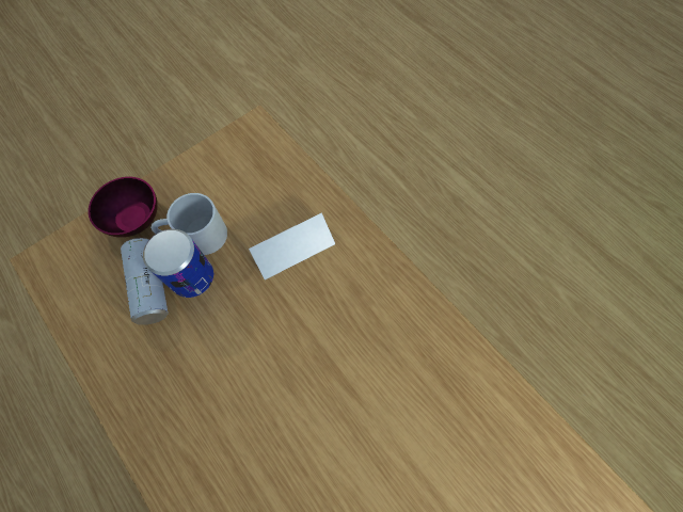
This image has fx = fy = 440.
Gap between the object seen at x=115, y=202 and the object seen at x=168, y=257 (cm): 7.2
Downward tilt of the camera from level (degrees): 67
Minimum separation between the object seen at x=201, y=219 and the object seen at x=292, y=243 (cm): 6.0
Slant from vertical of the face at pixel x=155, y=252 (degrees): 90
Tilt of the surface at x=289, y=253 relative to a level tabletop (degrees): 40
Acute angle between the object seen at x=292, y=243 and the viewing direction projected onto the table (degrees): 63
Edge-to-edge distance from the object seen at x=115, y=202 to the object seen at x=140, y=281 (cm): 1.6
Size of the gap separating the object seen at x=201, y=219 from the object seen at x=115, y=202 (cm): 1.8
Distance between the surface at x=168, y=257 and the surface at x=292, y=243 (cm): 19.8
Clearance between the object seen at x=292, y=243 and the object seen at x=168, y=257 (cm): 6.8
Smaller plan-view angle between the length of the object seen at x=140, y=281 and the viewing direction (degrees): 17
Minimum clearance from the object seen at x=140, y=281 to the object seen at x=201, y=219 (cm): 1.2
